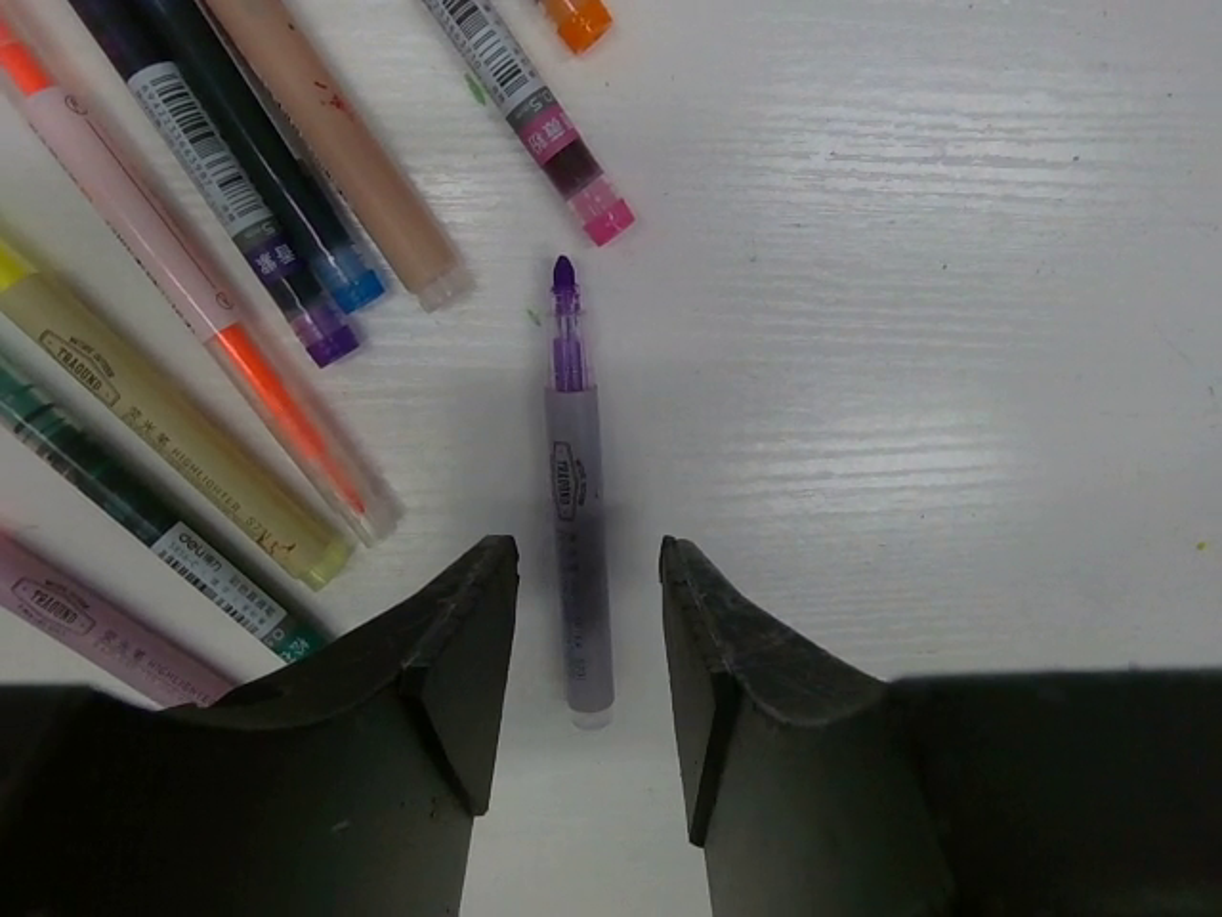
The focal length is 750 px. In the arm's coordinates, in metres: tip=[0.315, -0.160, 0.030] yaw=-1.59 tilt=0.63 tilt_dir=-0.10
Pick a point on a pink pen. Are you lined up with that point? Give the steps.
Pink pen: pixel (69, 612)
Where the gripper would land if lowered vertically: (586, 530)
Offset right in the image ≈ -0.112 m
Offset up in the image ≈ -0.016 m
Image right, in the arm's axes = (cos(yaw), sin(yaw)) = (cos(-1.59), sin(-1.59)) = (-0.019, -1.000)
Image up, in the arm's axes = (-sin(yaw), cos(yaw)) = (1.000, -0.019)
Move = offset right * image right + offset up * image up = -0.112 * (-0.019, -1.000) + (-0.016) * (1.000, -0.019) = (-0.014, 0.112) m
Goal = tip + move = (0.315, -0.160) + (-0.014, 0.112) = (0.301, -0.048) m
Length of the move = sqrt((-0.014)^2 + 0.112^2) = 0.113 m
Lined up (within 0.02 m)? 0.113 >= 0.02, so no
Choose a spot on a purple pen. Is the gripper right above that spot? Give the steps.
Purple pen: pixel (575, 440)
Where the gripper would land if lowered vertically: (586, 530)
Offset right in the image ≈ -0.002 m
Offset up in the image ≈ 0.020 m
Image right, in the arm's axes = (cos(yaw), sin(yaw)) = (cos(-1.59), sin(-1.59)) = (-0.019, -1.000)
Image up, in the arm's axes = (-sin(yaw), cos(yaw)) = (1.000, -0.019)
Move = offset right * image right + offset up * image up = -0.002 * (-0.019, -1.000) + 0.020 * (1.000, -0.019) = (0.020, 0.002) m
Goal = tip + move = (0.315, -0.160) + (0.020, 0.002) = (0.335, -0.158) m
Length of the move = sqrt(0.020^2 + 0.002^2) = 0.02010 m
Lined up (within 0.02 m)? 0.02010 >= 0.02, so no
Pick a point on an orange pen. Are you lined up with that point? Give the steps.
Orange pen: pixel (176, 262)
Where the gripper would land if lowered vertically: (586, 530)
Offset right in the image ≈ -0.076 m
Offset up in the image ≈ 0.057 m
Image right, in the arm's axes = (cos(yaw), sin(yaw)) = (cos(-1.59), sin(-1.59)) = (-0.019, -1.000)
Image up, in the arm's axes = (-sin(yaw), cos(yaw)) = (1.000, -0.019)
Move = offset right * image right + offset up * image up = -0.076 * (-0.019, -1.000) + 0.057 * (1.000, -0.019) = (0.058, 0.075) m
Goal = tip + move = (0.315, -0.160) + (0.058, 0.075) = (0.373, -0.085) m
Length of the move = sqrt(0.058^2 + 0.075^2) = 0.095 m
Lined up (within 0.02 m)? 0.095 >= 0.02, so no
